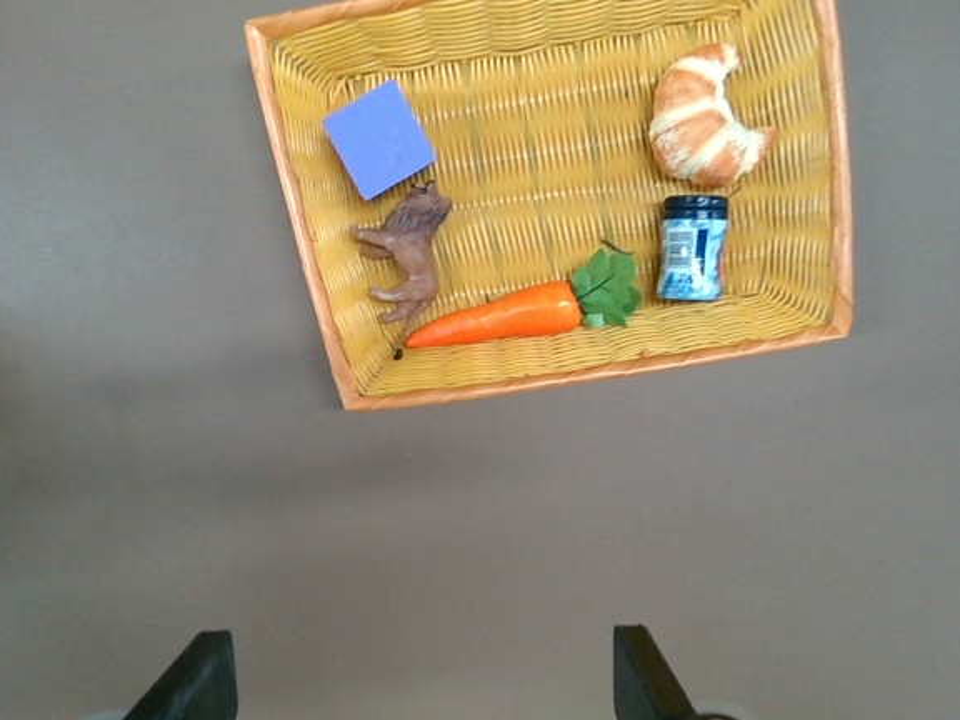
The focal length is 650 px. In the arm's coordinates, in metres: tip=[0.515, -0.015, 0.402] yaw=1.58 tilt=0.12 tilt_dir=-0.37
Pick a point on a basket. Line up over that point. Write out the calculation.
Basket: at (529, 92)
Going straight down, the gripper lands at: (470, 377)
Gap right in the picture ≈ 0.047 m
Gap up in the picture ≈ 0.215 m
Picture right, in the arm's axes = (cos(yaw), sin(yaw)) = (cos(1.58), sin(1.58)) = (-0.009, 1.000)
Picture up, in the arm's axes = (-sin(yaw), cos(yaw)) = (-1.000, -0.009)
Move = gap right × picture right + gap up × picture up = 0.047 × (-0.009, 1.000) + 0.215 × (-1.000, -0.009) = (-0.215, 0.045) m
Target = tip + move = (0.515, -0.015) + (-0.215, 0.045) = (0.300, 0.030) m
Length of the move = √((-0.215)² + 0.045²) = 0.220 m
Lined up already (within 0.02 m)? 0.220 ≥ 0.02, so no
